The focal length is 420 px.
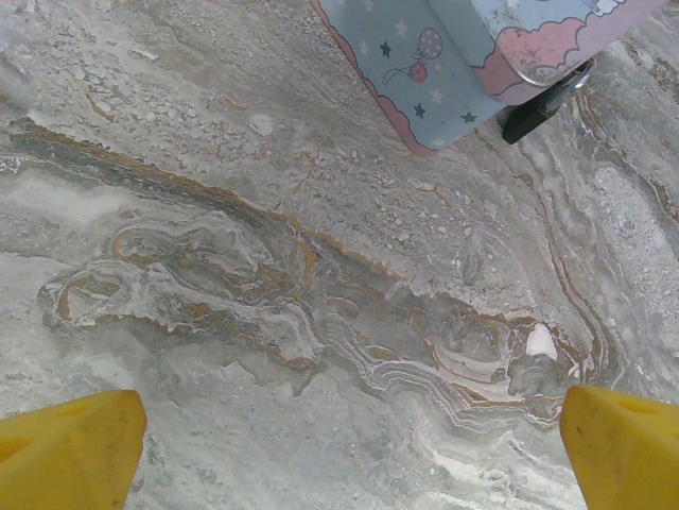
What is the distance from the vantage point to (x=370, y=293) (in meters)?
0.189

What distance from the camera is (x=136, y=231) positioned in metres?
0.158

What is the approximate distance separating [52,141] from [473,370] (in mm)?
203

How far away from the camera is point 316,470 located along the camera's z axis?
0.167 metres

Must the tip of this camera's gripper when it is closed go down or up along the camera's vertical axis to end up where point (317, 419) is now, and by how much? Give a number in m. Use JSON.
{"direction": "down", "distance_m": 0.032}

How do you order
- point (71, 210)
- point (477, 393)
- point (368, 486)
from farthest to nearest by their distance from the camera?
point (477, 393) > point (368, 486) > point (71, 210)

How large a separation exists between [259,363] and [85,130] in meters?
0.112

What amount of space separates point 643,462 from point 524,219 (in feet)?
0.584

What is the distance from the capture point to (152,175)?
16.3 centimetres

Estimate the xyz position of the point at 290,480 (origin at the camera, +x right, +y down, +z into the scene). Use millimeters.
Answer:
(-22, 89, 163)

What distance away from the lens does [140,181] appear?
16.1cm

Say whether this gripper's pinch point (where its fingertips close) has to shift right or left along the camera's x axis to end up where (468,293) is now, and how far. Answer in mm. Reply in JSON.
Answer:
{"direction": "right", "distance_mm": 61}

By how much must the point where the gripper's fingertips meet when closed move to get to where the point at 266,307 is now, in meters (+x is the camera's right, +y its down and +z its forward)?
(-0.033, -0.014, 0.078)

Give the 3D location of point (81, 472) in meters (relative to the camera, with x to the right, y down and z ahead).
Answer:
(-0.047, 0.038, 0.073)

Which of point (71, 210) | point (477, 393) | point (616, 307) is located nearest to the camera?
point (71, 210)

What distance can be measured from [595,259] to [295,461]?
0.204m

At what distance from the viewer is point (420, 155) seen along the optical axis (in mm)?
211

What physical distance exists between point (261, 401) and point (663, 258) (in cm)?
26.9

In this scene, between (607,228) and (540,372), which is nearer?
(540,372)

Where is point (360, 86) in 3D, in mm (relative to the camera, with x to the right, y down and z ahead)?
(8, -84, 206)

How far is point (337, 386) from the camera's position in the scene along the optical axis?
0.579ft

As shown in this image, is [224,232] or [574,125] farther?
[574,125]

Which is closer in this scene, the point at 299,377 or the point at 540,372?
the point at 299,377

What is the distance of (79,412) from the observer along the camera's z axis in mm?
78

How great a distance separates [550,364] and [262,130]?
18.8cm

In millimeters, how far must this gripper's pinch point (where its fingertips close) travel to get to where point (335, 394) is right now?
86

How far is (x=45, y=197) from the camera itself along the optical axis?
0.149 meters
